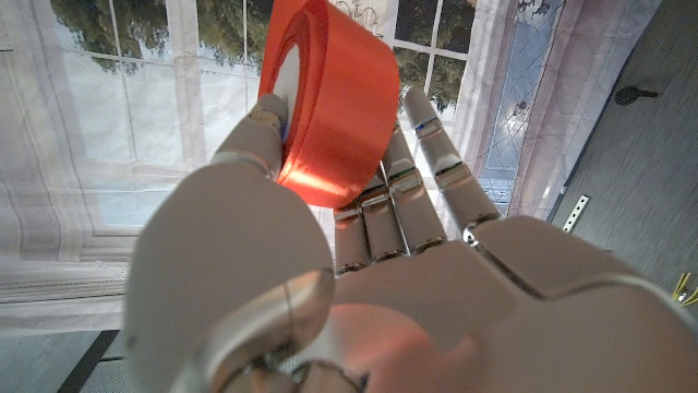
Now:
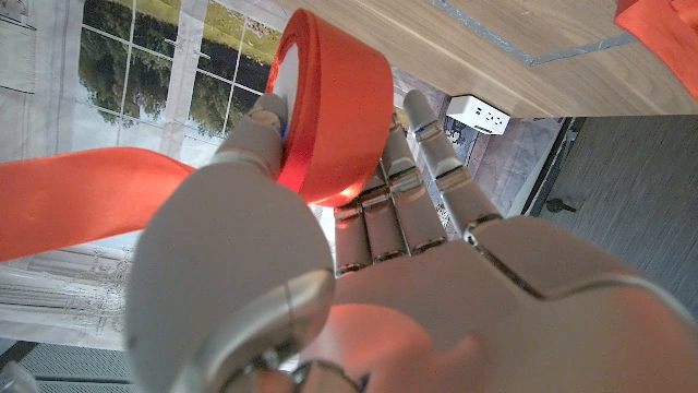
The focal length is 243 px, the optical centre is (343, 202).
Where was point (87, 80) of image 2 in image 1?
[66, 16]
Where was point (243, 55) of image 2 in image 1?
out of view
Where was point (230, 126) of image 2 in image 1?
[252, 45]
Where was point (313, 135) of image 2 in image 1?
moved
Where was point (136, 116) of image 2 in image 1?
[138, 55]
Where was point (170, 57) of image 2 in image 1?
out of view
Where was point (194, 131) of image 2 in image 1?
[211, 62]
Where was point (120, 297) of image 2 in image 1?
hidden
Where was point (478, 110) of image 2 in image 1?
out of view
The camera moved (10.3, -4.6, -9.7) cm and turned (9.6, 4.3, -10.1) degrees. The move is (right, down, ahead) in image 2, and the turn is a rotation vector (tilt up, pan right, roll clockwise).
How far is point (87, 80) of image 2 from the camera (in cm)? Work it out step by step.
Same point in image 1: (66, 16)
Lens distortion: small, but non-square pixels can throw off triangulation
Depth ~ 47.2 cm
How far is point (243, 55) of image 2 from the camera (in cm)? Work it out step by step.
Same point in image 1: out of view, so can't triangulate
Depth ~ 51.6 cm
